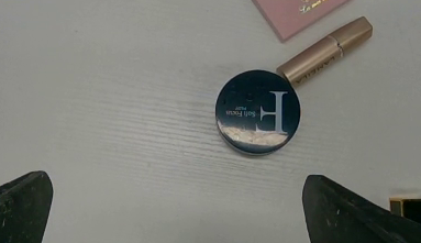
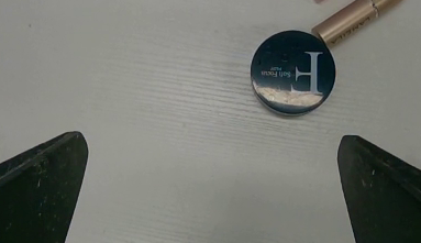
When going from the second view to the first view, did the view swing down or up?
Up

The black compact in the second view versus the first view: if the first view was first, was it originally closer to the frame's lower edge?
Yes

